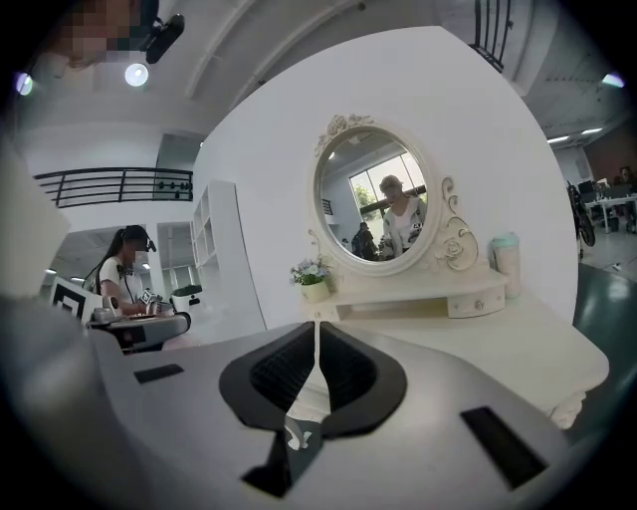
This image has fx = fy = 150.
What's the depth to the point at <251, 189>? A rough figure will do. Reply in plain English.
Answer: The picture puts the point at <251, 189> at a depth of 105 cm.
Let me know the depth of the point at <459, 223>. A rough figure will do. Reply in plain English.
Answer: By my estimate, the point at <459, 223> is 38 cm from the camera.
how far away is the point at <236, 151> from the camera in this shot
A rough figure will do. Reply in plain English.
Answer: From the lens, the point at <236, 151> is about 119 cm away.
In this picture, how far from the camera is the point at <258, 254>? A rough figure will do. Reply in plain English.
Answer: Looking through the camera, the point at <258, 254> is about 108 cm away.
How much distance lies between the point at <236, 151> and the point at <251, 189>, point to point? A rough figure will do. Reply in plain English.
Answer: The direct distance between the point at <236, 151> and the point at <251, 189> works out to 58 cm.
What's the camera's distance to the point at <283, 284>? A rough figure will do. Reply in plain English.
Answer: Looking through the camera, the point at <283, 284> is about 93 cm away.
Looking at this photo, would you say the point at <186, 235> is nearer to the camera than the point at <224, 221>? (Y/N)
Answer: N
